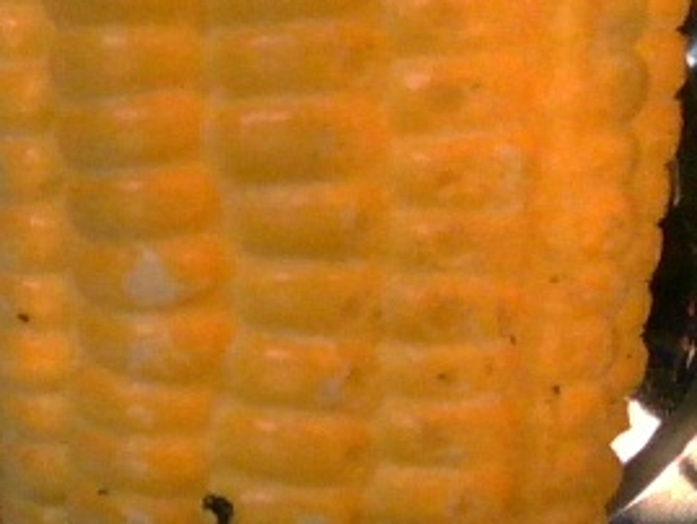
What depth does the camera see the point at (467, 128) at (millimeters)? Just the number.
59
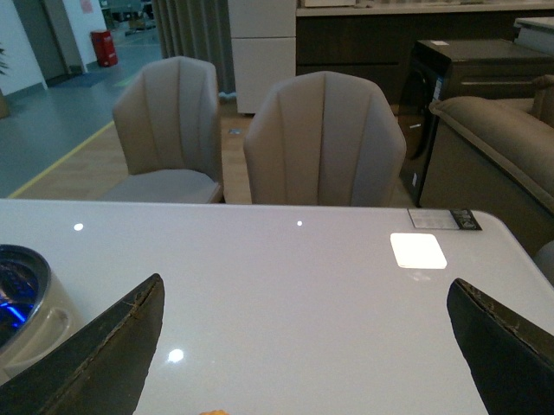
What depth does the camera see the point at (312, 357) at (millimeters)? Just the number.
489
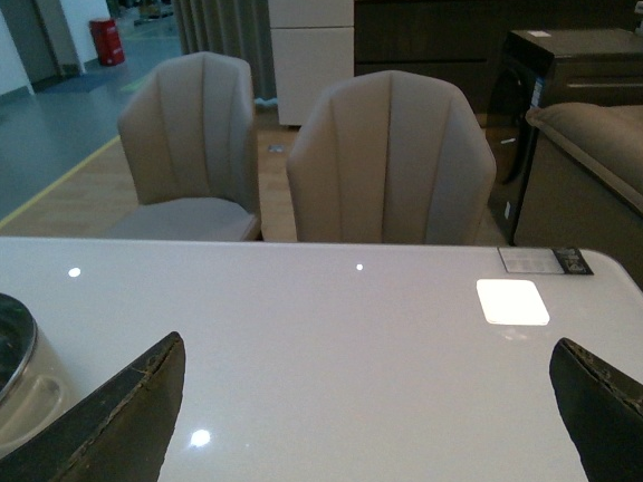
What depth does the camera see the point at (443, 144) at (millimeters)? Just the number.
977
